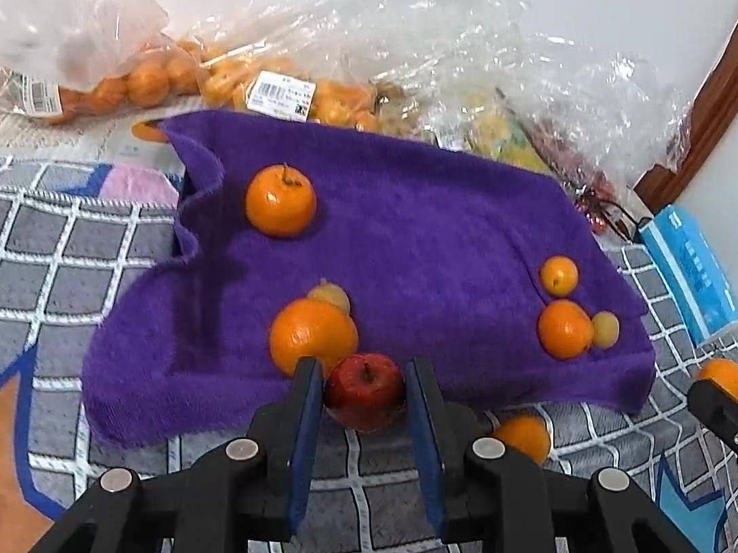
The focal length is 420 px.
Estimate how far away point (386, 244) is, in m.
0.29
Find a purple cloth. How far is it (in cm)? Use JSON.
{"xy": [435, 241], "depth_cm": 30.7}
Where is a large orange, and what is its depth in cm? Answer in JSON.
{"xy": [310, 327], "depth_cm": 18.4}
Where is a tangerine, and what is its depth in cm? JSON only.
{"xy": [280, 199], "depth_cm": 23.7}
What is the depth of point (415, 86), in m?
0.37
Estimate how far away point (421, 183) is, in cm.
34.4
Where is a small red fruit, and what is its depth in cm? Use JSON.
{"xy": [363, 391], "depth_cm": 11.3}
